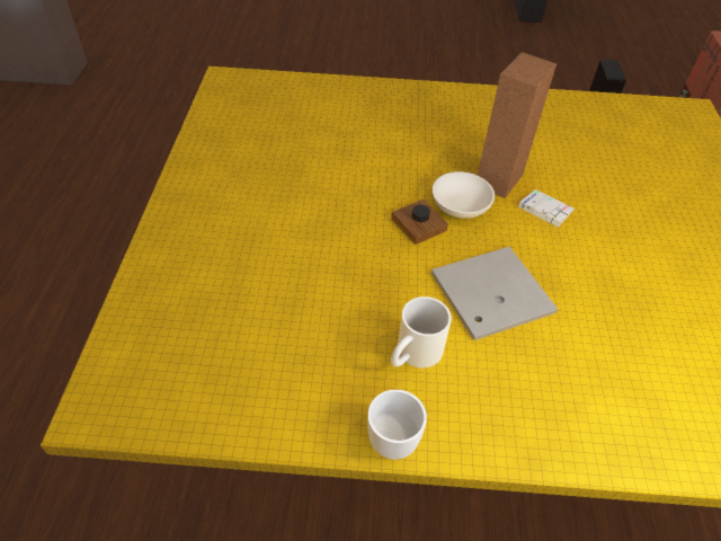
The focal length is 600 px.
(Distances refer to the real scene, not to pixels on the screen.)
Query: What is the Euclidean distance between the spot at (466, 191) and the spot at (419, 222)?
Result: ~13.7cm
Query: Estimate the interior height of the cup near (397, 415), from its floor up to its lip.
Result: ~4.7cm
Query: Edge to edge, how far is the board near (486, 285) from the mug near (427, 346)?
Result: ~4.7cm
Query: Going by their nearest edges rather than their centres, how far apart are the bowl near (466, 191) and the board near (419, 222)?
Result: ~1.0cm
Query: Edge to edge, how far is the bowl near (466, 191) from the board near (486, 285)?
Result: ~7.6cm
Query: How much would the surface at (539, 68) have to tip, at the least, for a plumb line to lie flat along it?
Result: ~90 degrees
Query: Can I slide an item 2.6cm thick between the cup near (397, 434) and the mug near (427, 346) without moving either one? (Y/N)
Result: Y
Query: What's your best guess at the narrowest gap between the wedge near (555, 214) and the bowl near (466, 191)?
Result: ~5.5cm
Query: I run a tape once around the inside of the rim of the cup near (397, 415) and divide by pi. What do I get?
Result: ~6.8cm
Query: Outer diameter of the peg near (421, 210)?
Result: ~3.1cm
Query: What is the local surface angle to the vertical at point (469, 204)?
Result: ~89 degrees
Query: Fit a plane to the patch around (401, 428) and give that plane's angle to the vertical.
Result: ~90 degrees
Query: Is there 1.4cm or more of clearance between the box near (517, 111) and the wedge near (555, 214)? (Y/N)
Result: Y
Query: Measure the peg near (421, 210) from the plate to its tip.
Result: ~1.3cm
